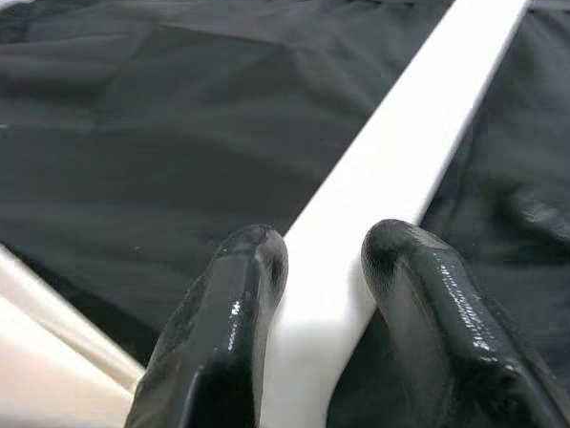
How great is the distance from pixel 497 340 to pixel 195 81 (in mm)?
218

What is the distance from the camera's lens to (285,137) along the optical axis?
0.176m

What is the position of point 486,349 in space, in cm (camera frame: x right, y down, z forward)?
(2.9, 2.0, 5.6)

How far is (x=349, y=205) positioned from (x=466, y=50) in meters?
0.114

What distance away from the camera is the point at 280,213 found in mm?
145

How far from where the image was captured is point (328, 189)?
5.39 inches

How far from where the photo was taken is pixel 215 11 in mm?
297

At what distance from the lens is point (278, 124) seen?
0.184m

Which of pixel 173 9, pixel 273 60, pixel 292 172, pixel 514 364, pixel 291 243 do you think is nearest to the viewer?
pixel 514 364

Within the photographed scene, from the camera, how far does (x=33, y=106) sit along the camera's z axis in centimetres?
25.1

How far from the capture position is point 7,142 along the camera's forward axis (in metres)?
0.231

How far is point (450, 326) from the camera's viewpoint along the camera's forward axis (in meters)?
0.060

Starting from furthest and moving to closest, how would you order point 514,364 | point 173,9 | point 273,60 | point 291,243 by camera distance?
point 173,9 > point 273,60 > point 291,243 > point 514,364

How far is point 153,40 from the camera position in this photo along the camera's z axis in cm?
27.9

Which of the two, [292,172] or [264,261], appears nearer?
[264,261]

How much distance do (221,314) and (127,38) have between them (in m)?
0.287

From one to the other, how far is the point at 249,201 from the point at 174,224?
0.031 meters

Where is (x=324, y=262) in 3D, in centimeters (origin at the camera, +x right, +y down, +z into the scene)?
(1.2, 1.4, 11.6)

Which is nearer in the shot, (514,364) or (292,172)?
(514,364)

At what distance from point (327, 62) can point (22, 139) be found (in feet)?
0.598

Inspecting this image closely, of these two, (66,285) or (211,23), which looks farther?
(211,23)

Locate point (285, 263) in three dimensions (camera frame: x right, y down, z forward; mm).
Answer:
(0, 12, 96)

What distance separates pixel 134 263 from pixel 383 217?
91 mm
